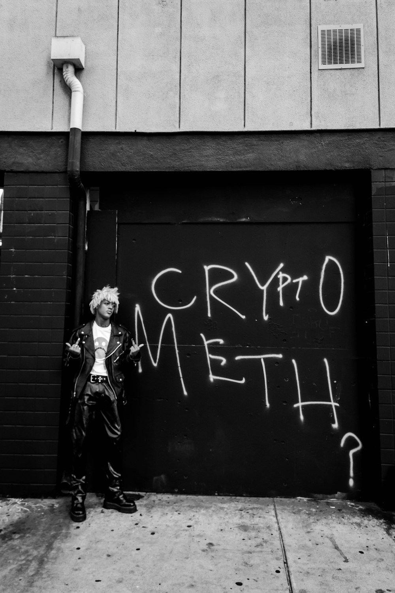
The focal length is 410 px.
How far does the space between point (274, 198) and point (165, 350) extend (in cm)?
202

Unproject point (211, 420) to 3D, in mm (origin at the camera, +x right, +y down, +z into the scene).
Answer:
(147, 1298, 4340)

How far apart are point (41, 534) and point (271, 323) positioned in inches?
112

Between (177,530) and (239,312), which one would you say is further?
(239,312)

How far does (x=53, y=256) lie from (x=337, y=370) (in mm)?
3192

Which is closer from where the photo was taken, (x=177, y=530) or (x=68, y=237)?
(x=177, y=530)

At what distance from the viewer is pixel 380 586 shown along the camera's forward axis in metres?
2.83

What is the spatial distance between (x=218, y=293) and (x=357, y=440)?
6.77 ft

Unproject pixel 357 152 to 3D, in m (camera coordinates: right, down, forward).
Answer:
(1.64, -1.48, 4.25)

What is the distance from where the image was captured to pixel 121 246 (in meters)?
4.56

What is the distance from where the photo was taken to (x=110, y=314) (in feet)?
13.4

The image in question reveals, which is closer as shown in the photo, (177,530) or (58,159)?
(177,530)

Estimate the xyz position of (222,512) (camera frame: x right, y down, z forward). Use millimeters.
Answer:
(240, 2032, 3904)

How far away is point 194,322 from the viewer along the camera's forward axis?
4.43 metres

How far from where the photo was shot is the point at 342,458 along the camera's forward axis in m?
4.21

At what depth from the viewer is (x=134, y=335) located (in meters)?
4.45

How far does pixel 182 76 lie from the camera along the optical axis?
172 inches

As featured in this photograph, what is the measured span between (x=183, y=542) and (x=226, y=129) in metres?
3.89

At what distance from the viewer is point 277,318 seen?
14.4ft

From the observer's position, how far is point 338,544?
3346 millimetres

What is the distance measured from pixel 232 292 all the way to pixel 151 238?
107cm
